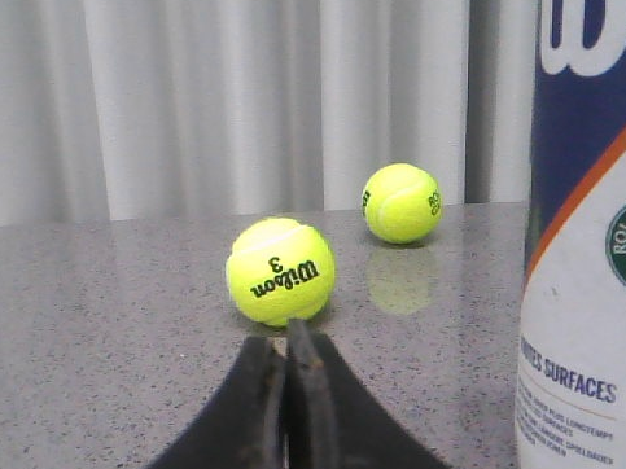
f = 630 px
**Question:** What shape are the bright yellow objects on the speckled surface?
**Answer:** They are round, like spheres.

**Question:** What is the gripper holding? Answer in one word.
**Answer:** Nothing

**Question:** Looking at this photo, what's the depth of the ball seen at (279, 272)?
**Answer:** roughly 367 mm

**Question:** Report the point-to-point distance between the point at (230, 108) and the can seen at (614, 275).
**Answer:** roughly 507 mm

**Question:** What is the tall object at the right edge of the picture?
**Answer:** It is a blue and white tennis ball can.

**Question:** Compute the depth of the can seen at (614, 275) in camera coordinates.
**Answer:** roughly 179 mm

